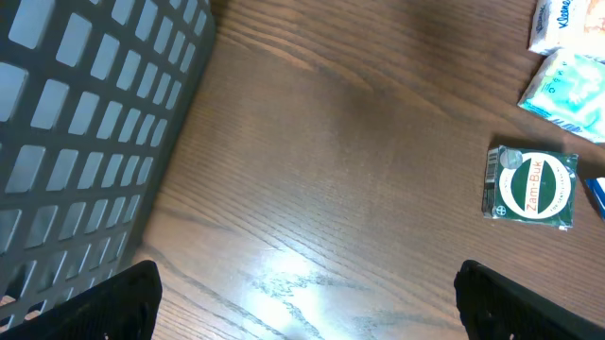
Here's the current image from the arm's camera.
> Is the green Zam-Buk box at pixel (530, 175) positioned less than 11 centimeters from the arm's fingertips?
No
> Where along the depth axis is the teal packet at pixel (563, 95), counting from the camera? [centimetres]
25 centimeters
> Compute the lateral displacement of the teal packet at pixel (563, 95) from the center of the fingertips. [centimetres]
Right: 22 centimeters
